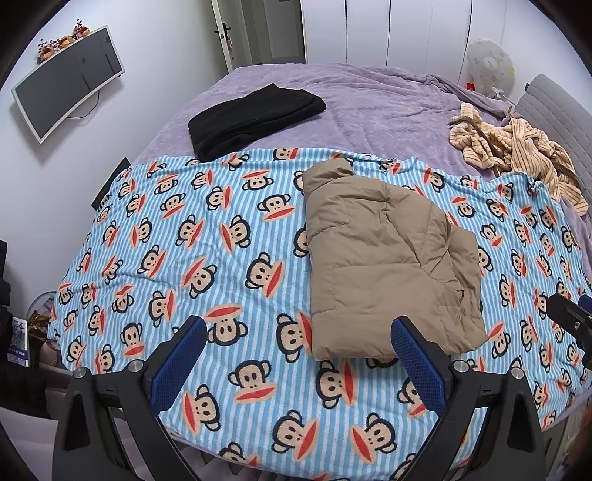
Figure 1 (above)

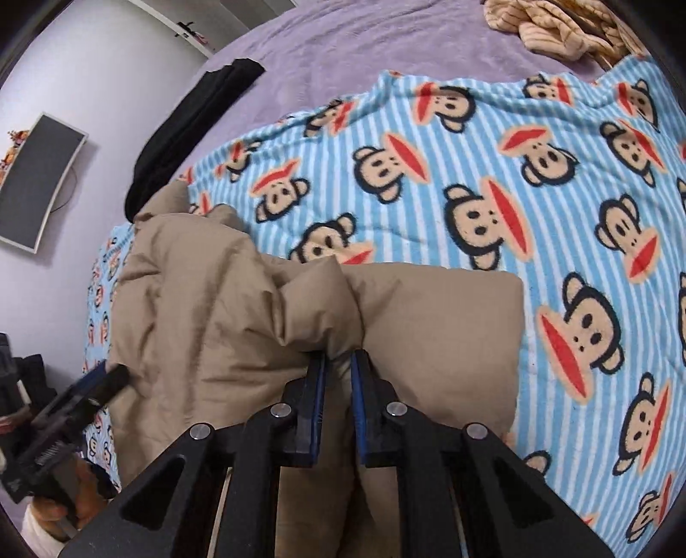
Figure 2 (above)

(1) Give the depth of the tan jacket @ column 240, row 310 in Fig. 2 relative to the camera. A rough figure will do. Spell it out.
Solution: one hundred nine millimetres
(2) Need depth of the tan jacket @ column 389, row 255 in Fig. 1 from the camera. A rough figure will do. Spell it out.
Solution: three hundred thirteen millimetres
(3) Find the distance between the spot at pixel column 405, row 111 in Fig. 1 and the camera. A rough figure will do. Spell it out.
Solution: seven hundred fifty millimetres
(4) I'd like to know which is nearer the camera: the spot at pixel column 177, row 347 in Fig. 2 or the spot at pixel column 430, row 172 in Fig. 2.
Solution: the spot at pixel column 177, row 347 in Fig. 2
